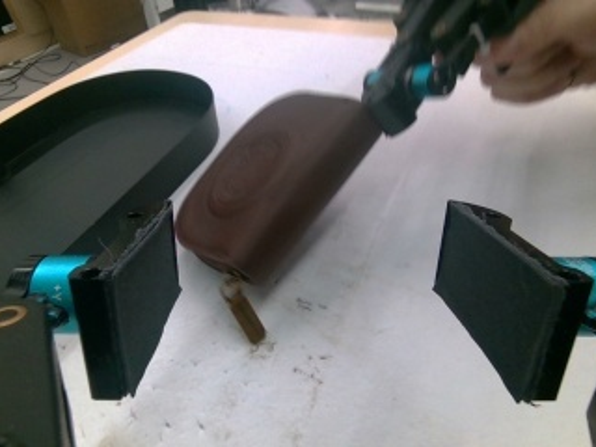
depth order the spot at column 362, row 179 vs the spot at column 436, row 49 - farther: spot at column 362, row 179
line length the spot at column 362, row 179 to the spot at column 190, row 211 (centimeters): 12.1
the spot at column 190, row 211 camera range (centimeters): 22.1
depth at the spot at column 144, row 108 (centimeters): 36.8
depth reading for the spot at column 298, row 287 (centimeters): 21.4
